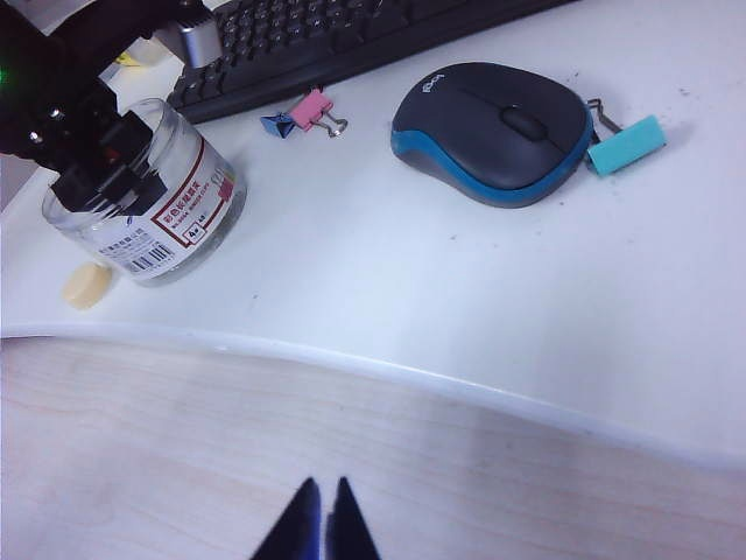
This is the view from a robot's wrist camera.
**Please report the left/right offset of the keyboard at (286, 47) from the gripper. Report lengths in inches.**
Left by 2.6 inches.

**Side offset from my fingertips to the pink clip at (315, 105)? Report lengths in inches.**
Left by 1.6 inches.

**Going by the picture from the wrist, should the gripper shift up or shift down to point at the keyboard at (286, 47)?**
Up.

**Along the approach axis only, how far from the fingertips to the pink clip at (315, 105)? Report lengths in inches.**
11.8 inches.

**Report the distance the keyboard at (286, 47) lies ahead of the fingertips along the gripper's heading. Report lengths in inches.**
14.1 inches.

